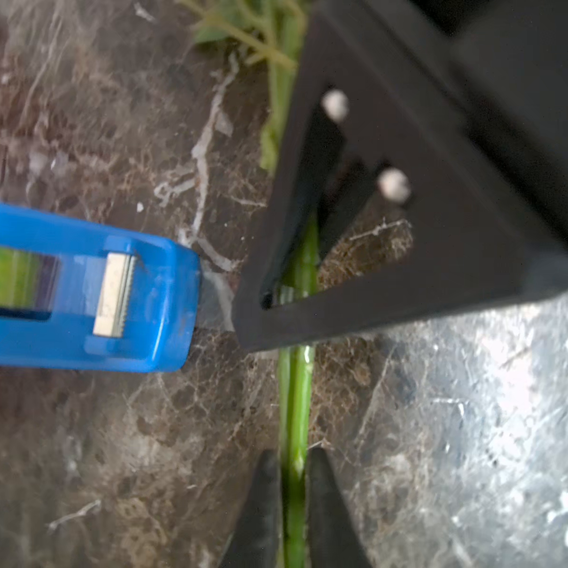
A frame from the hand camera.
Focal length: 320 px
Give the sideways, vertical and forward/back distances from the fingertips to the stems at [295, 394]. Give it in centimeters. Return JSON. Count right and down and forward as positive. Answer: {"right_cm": 0.0, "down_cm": -2.2, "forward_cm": 0.3}
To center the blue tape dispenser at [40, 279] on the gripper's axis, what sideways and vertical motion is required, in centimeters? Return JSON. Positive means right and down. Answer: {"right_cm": -9.0, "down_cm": -3.8}
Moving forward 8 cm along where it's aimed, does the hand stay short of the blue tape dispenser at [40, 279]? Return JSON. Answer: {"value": false}
